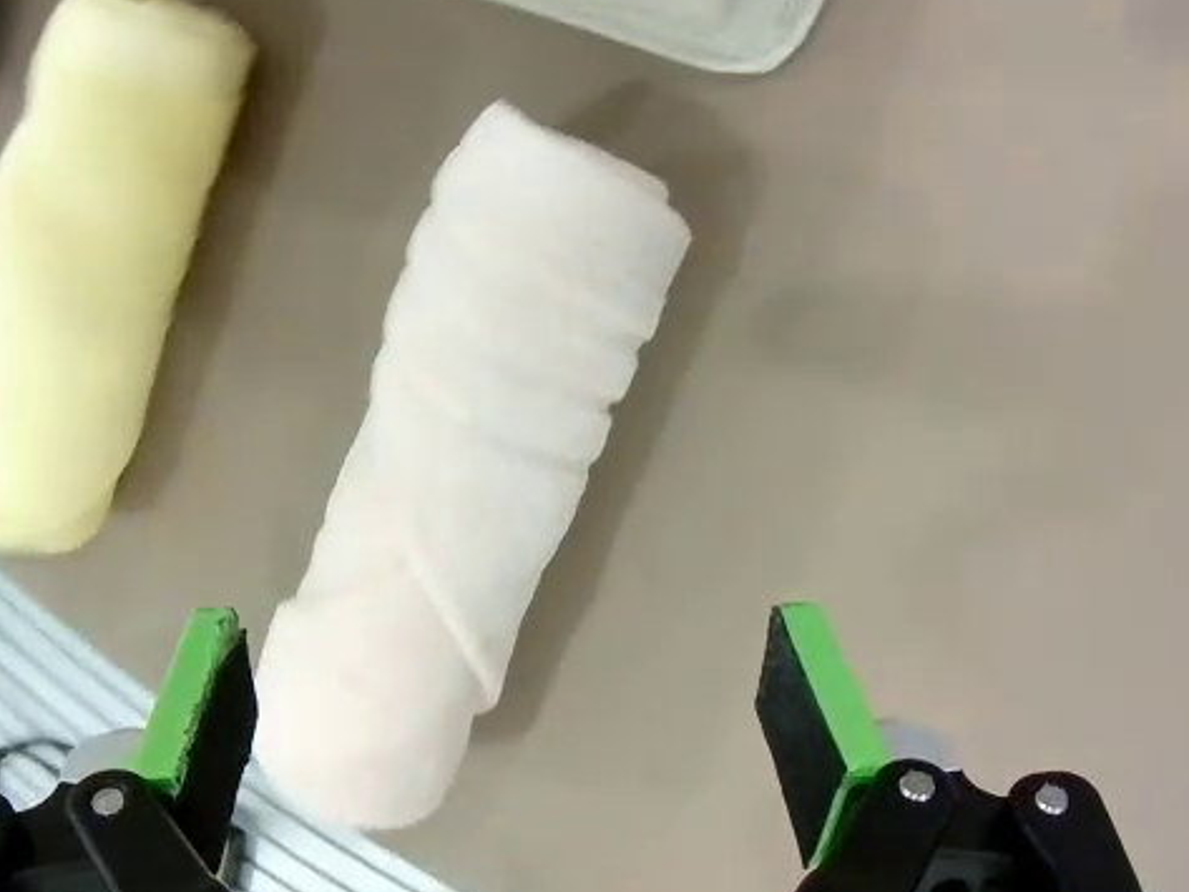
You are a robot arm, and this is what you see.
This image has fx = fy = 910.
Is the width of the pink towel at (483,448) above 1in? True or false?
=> True.
